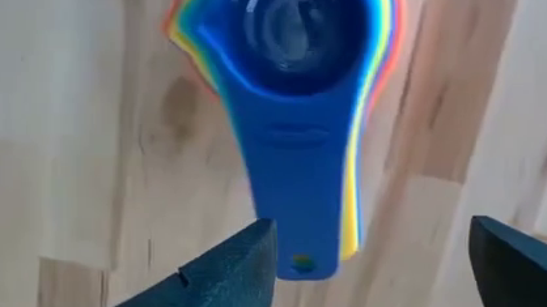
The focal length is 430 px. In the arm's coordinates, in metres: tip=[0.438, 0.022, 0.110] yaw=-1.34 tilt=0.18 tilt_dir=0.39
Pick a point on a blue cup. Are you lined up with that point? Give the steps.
Blue cup: at (289, 32)
Going straight down, the gripper lands at: (364, 158)
Error right in the picture ≈ -0.029 m
Error up in the picture ≈ 0.056 m
Picture right, in the arm's axes = (cos(yaw), sin(yaw)) = (cos(-1.34), sin(-1.34)) = (0.229, -0.973)
Picture up, in the arm's axes = (-sin(yaw), cos(yaw)) = (0.973, 0.229)
Move = error right × picture right + error up × picture up = -0.029 × (0.229, -0.973) + 0.056 × (0.973, 0.229) = (0.048, 0.041) m
Goal = tip + move = (0.438, 0.022) + (0.048, 0.041) = (0.486, 0.063) m
Distance to move = √(0.048² + 0.041²) = 0.063 m
Lined up (within 0.02 m)? 0.063 ≥ 0.02, so no
